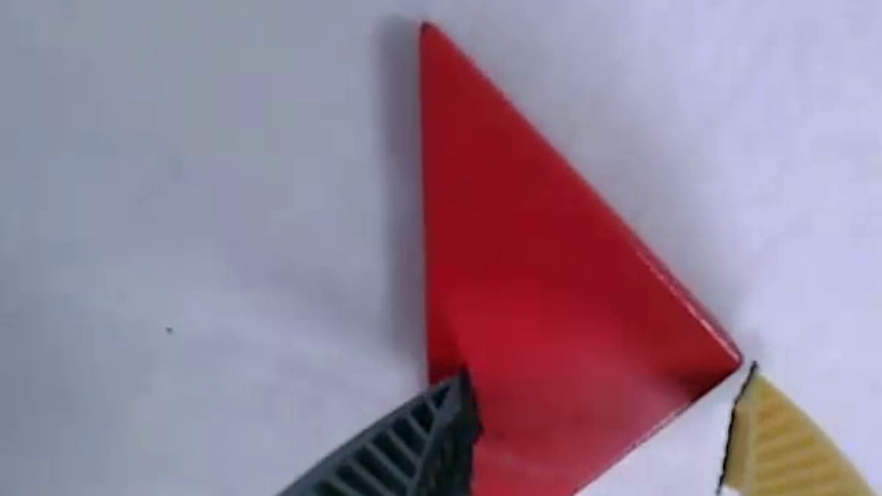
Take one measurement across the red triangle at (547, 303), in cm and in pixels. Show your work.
True size ≈ 4.1 cm
Edge pixels: (428, 308), (691, 297)
Size in pixels = sqrt((691 - 428)^2 + (308 - 297)^2) = 263 px
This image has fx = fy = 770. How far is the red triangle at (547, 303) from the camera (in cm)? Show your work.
Depth = focal length * true size / size in pixels = 770 * 4.1 / 263 = 12.0 cm
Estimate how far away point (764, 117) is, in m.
0.11
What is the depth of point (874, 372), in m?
0.13
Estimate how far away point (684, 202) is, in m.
0.12
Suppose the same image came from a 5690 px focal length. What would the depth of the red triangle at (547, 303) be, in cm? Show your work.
Depth = focal length * true size / size in pixels = 5690 * 4.1 / 263 = 88.7 cm
